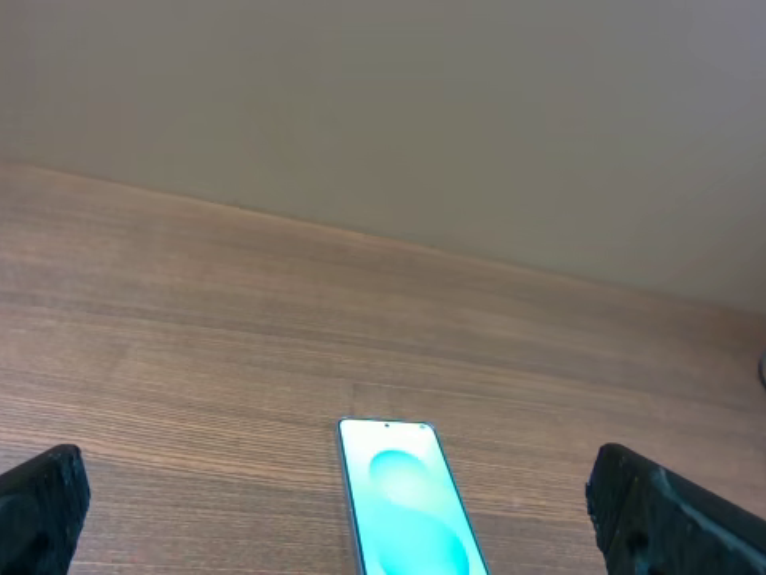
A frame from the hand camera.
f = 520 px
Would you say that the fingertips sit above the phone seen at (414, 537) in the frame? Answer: Yes.
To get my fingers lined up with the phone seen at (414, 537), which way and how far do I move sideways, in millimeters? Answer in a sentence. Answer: The side offset from the fingertips to the phone seen at (414, 537) works out to 39 millimeters right.
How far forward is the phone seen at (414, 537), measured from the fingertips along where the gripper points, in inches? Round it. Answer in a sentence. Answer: Along the gripper's pointing direction, the phone seen at (414, 537) lies ahead of the fingertips by 5 inches.
